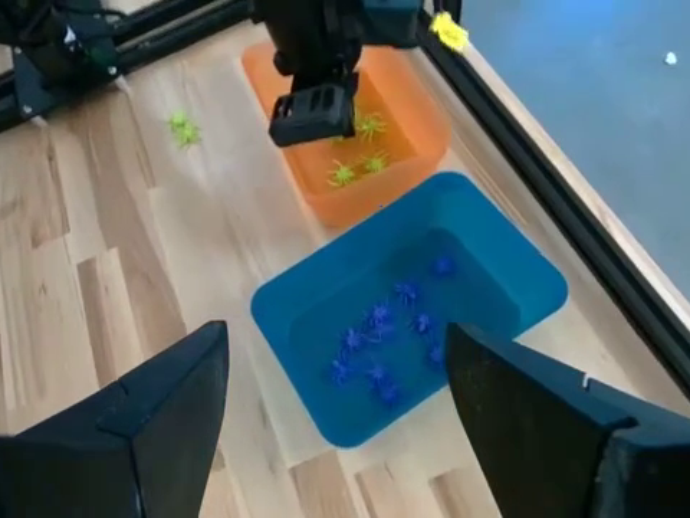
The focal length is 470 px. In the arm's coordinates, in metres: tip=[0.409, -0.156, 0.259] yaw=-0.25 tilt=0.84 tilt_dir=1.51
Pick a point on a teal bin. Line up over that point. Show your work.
Teal bin: pixel (462, 288)
Going straight down, the gripper lands at: (387, 442)
Offset right in the picture ≈ 0.068 m
Offset up in the picture ≈ 0.112 m
Picture right, in the arm's axes = (cos(yaw), sin(yaw)) = (cos(-0.25), sin(-0.25)) = (0.969, -0.247)
Picture up, in the arm's axes = (-sin(yaw), cos(yaw)) = (0.247, 0.969)
Move = offset right × picture right + offset up × picture up = 0.068 × (0.969, -0.247) + 0.112 × (0.247, 0.969) = (0.094, 0.092) m
Goal = tip + move = (0.409, -0.156) + (0.094, 0.092) = (0.503, -0.064) m
Distance to move = √(0.094² + 0.092²) = 0.132 m
Lined up before the move (within 0.02 m)? 0.132 ≥ 0.02, so no
